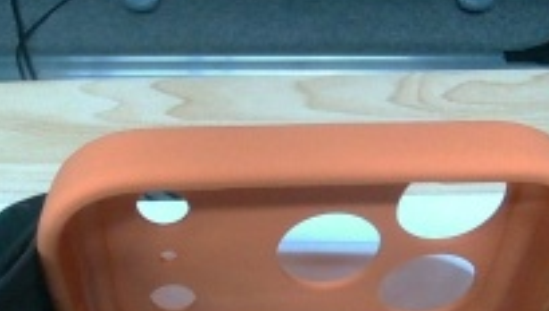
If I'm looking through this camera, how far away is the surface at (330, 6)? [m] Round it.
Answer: about 1.3 metres
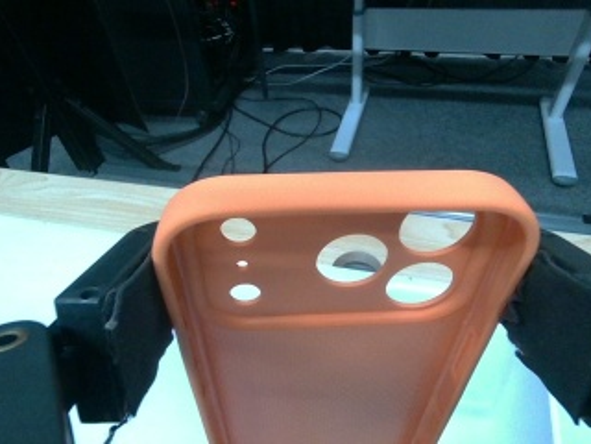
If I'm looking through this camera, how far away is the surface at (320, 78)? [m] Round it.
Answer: about 1.9 metres
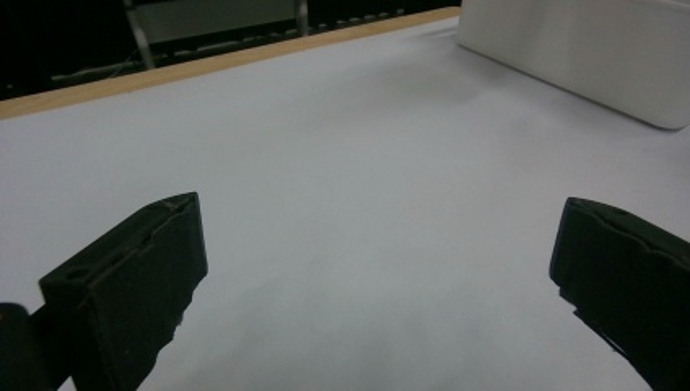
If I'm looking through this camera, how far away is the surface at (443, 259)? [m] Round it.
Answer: about 0.2 metres
